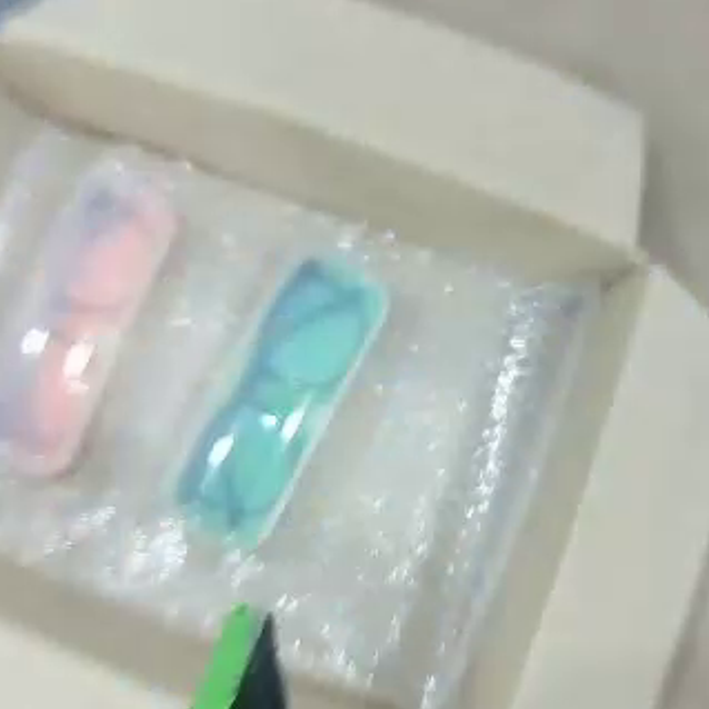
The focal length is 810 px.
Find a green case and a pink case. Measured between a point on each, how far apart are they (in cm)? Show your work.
Green case: at (276, 396), depth ≈ 40.0 cm
Pink case: at (74, 327), depth ≈ 40.9 cm
Difference in the image plane ≈ 12.7 cm
Depth difference = 40.9 - 40.0 = 0.9 cm
Straight-line distance = √(difference in the image plane² + depth difference²) = √(12.7² + 0.9²) = 12.7 cm
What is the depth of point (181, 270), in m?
0.423
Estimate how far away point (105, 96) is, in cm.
38.3
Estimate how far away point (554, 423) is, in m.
0.447
